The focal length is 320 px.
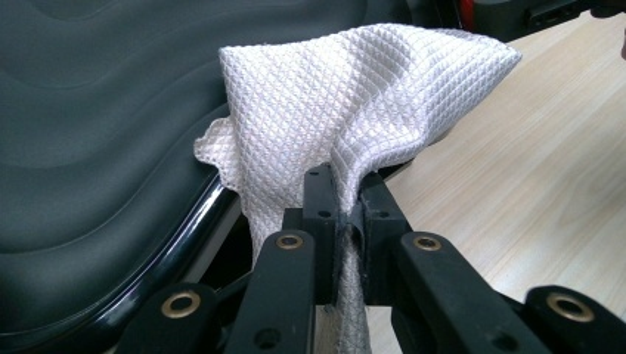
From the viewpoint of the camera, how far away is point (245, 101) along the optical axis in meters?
0.129

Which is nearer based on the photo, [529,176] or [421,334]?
[421,334]

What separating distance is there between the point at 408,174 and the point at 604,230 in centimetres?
16.3

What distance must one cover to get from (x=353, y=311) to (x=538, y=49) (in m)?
0.412

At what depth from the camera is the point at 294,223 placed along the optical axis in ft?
0.289

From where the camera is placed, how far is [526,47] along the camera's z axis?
0.358m

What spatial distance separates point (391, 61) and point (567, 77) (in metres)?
0.346

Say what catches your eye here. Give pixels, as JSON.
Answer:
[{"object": "white waffle-weave cloth", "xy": [347, 111]}]

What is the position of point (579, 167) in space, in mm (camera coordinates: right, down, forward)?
(240, -9, 285)

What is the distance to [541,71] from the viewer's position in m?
0.342

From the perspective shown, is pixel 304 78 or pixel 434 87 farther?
pixel 304 78

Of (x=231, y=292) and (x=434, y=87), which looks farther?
(x=434, y=87)

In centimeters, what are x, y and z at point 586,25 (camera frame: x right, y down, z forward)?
(33.5, -18.6, 38.9)

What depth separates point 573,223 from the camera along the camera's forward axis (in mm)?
257

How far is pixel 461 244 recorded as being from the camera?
0.787ft

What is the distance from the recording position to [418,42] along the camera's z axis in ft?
0.350

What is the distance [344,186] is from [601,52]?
1.467ft

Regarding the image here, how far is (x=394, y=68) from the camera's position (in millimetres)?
109
